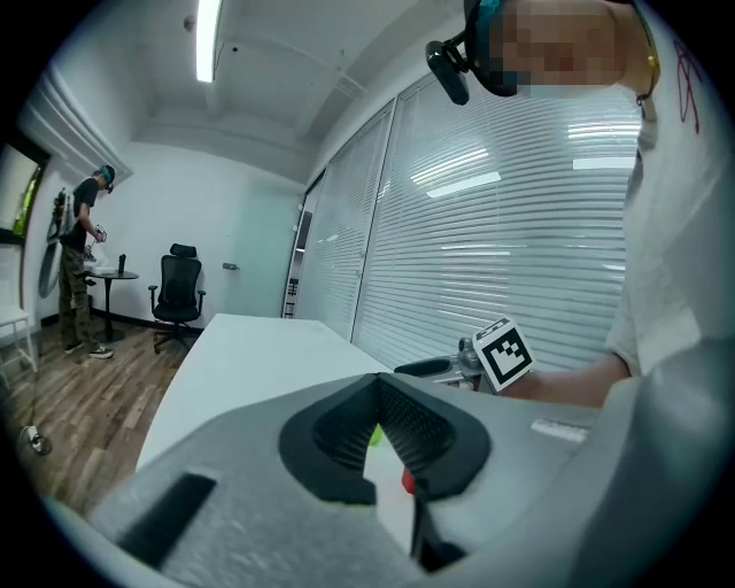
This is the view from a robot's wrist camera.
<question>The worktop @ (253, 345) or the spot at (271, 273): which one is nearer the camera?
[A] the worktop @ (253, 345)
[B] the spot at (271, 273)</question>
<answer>A</answer>
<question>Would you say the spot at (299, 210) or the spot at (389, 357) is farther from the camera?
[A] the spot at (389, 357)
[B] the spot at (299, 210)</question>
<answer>B</answer>
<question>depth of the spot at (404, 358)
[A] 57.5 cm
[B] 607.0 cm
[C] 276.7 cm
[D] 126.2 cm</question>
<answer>A</answer>
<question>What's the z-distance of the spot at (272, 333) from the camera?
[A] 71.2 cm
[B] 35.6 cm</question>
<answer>A</answer>
